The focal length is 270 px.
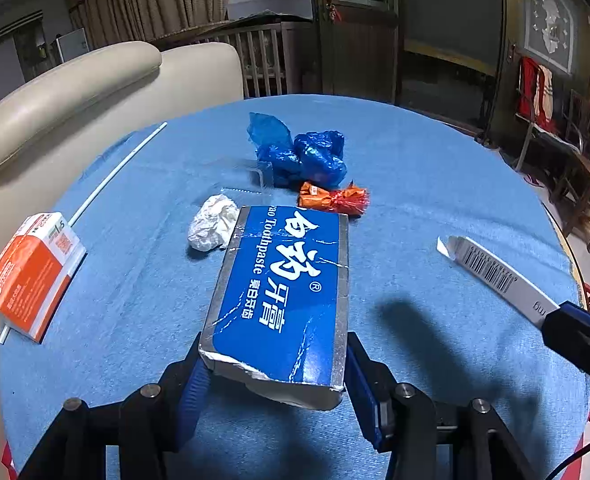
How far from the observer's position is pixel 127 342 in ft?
0.612

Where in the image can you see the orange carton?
(29,274)

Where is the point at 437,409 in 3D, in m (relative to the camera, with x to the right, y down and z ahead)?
(0.047, 0.052, 0.066)

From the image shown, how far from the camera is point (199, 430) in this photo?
0.461 feet

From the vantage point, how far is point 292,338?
0.093m

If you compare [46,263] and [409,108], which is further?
[409,108]

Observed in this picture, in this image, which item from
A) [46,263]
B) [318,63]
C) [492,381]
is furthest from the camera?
[318,63]

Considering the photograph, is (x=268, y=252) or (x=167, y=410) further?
(x=268, y=252)

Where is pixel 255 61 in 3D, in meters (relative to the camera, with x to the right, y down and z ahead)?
(-0.268, -1.374, 1.751)

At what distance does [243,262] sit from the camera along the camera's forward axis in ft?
0.376

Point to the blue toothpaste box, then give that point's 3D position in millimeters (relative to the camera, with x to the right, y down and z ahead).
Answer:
(279, 291), at (-6, 20, 106)

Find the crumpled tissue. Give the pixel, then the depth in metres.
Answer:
[212,223], 0.233 metres

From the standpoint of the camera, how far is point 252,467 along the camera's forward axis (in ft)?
0.407

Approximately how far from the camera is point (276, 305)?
0.102 metres

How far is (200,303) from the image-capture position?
0.215 m

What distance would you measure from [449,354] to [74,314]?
348mm

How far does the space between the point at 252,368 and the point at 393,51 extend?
2509 mm

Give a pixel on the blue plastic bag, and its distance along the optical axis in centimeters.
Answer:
(297, 153), 29.6 centimeters

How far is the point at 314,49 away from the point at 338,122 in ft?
4.720

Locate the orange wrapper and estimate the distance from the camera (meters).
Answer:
(332, 198), 0.270 meters

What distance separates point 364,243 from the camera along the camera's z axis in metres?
0.259

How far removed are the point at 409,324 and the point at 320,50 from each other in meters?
1.820
